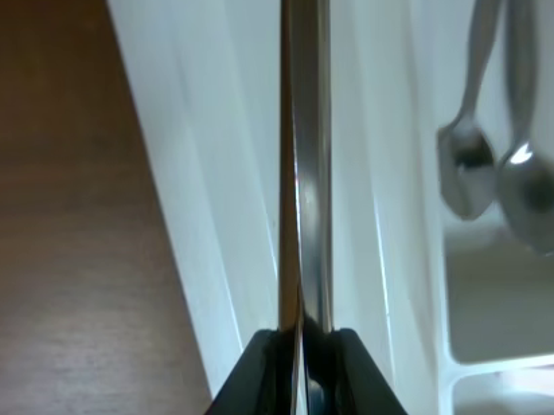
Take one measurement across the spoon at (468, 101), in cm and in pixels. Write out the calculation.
Real span ≈ 9.1 cm
Edge pixels: (462, 218), (475, 0)
Span in the image = √((475 - 462)² + (218 - 0)²) = 218 px
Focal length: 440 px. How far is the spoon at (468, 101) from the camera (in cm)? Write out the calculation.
Distance from the camera = focal length · real span / span in the image = 440 · 9.1 / 218 = 18.4 cm
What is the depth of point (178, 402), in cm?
23.7
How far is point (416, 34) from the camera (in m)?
0.18
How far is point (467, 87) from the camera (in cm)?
18.4
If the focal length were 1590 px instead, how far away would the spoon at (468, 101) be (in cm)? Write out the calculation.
Distance from the camera = focal length · real span / span in the image = 1590 · 9.1 / 218 = 66.4 cm
